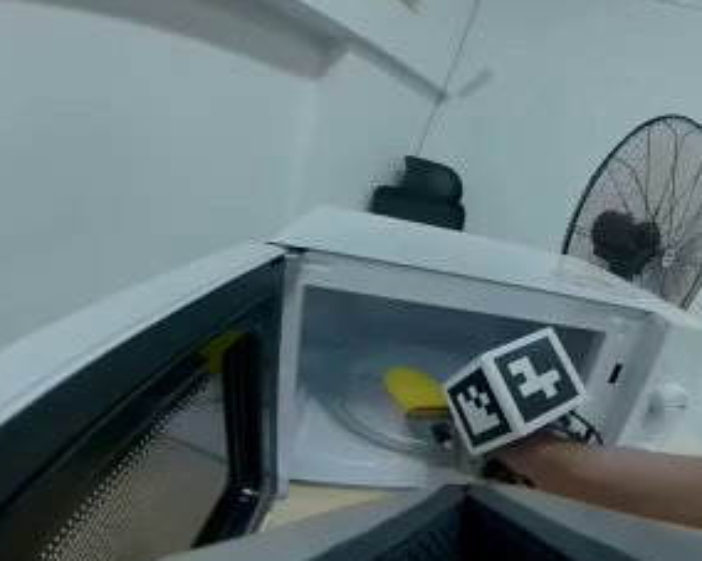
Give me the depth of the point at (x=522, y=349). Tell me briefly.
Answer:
About 238 mm.
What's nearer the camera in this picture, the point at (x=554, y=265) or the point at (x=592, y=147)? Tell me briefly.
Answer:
the point at (x=554, y=265)
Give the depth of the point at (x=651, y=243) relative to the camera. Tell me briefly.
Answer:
I'd estimate 839 mm.
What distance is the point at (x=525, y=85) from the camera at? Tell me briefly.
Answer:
The camera is 1435 mm from the point at (x=525, y=85).
